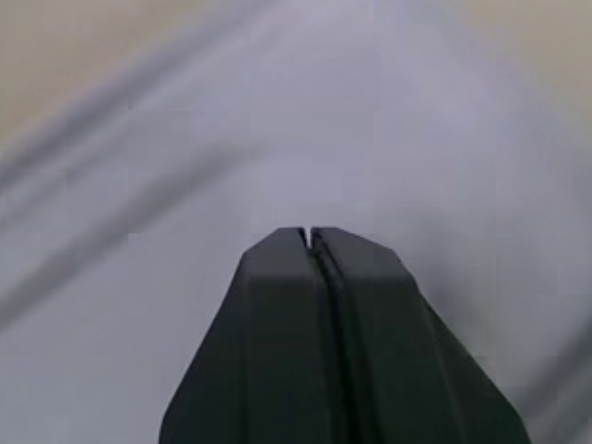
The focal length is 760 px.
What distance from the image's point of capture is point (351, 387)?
0.067 metres

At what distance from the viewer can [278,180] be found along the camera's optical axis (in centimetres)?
13.5

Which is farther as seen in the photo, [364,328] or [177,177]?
[177,177]

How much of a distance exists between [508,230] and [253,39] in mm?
60

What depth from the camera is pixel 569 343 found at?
0.368 ft

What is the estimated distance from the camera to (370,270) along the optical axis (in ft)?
0.259

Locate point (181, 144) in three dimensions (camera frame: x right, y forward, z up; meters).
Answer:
(-0.021, 0.137, 0.014)

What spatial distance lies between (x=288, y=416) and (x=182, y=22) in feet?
0.336

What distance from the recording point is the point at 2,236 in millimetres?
126

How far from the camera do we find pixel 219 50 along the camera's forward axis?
0.145 meters

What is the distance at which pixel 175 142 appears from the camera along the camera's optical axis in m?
0.137

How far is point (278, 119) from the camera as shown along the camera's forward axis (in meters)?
0.140

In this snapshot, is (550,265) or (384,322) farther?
(550,265)

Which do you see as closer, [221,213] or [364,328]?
[364,328]

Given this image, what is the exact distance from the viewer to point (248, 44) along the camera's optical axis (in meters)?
0.145

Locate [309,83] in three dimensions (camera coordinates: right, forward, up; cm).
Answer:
(0.2, 14.3, 2.6)

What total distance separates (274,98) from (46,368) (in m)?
0.063

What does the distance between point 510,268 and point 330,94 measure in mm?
47

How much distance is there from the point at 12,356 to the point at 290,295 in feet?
0.191

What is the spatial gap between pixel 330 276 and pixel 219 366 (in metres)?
0.016

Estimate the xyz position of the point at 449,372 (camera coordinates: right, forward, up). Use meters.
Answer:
(0.014, 0.070, -0.014)
